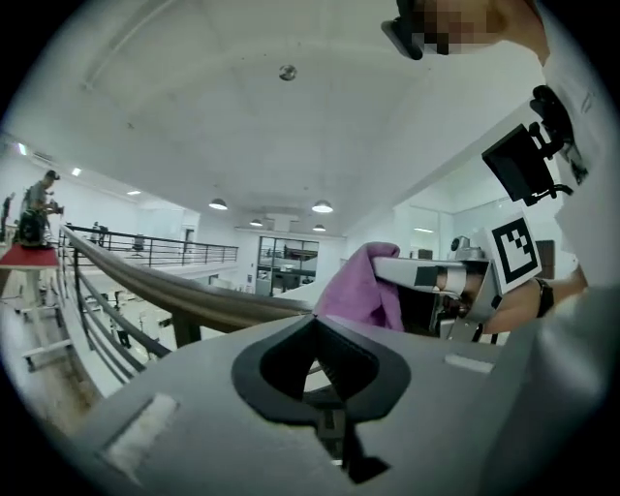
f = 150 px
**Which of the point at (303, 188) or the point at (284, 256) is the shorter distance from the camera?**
the point at (303, 188)

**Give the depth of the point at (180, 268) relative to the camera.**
roughly 3.64 meters

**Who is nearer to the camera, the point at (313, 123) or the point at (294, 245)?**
the point at (313, 123)

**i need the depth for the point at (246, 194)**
roughly 5.36 meters

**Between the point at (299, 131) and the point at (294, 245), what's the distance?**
roughly 5.54 meters

